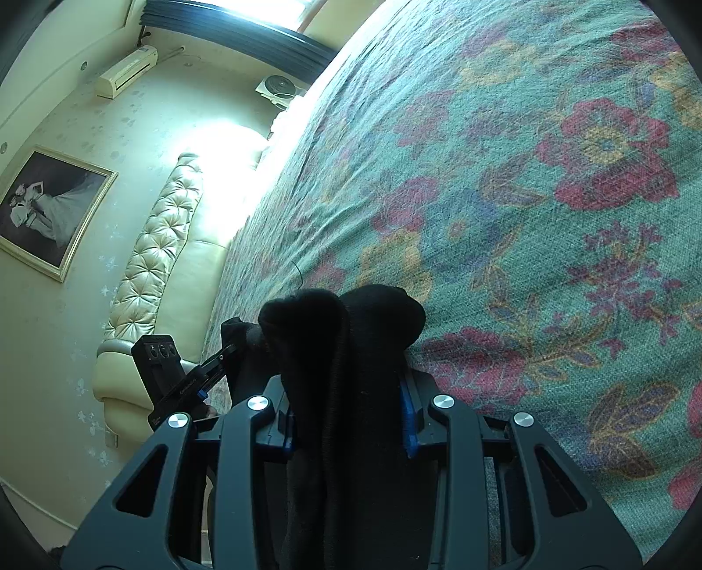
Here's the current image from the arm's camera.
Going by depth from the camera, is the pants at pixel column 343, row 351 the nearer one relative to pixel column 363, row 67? Yep.
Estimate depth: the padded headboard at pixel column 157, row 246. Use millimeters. 1152 mm.
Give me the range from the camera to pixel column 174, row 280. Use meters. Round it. 1.12 m.
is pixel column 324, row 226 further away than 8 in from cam Yep.
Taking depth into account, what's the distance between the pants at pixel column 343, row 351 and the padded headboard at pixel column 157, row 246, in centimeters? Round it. 149 cm.
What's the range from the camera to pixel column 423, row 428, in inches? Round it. 3 in.
